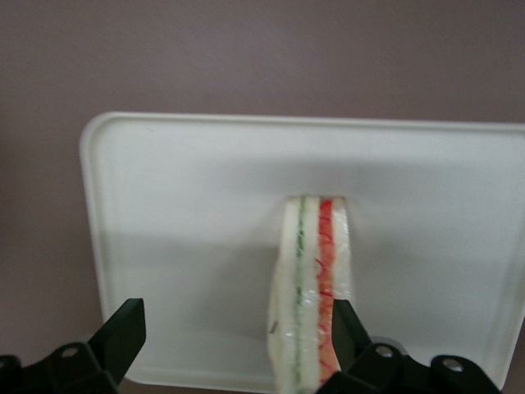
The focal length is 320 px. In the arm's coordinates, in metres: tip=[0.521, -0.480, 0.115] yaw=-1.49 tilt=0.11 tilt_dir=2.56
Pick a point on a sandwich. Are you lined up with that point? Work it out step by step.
Sandwich: pixel (309, 296)
Where the gripper would land: (259, 227)
Offset right in the picture ~ 0.040 m
Offset up in the picture ~ -0.028 m
Picture right, in the arm's axes = (cos(yaw), sin(yaw)) = (cos(-1.49), sin(-1.49)) = (0.081, -0.997)
Picture up, in the arm's axes = (-sin(yaw), cos(yaw)) = (0.997, 0.081)
Move = offset right * picture right + offset up * picture up = 0.040 * (0.081, -0.997) + (-0.028) * (0.997, 0.081) = (-0.025, -0.042) m
New position = tip + move = (0.521, -0.480) + (-0.025, -0.042) = (0.496, -0.522) m
Length of the move = sqrt((-0.025)**2 + (-0.042)**2) = 0.049 m
Lined up (within 0.02 m)? 0.049 >= 0.02, so no
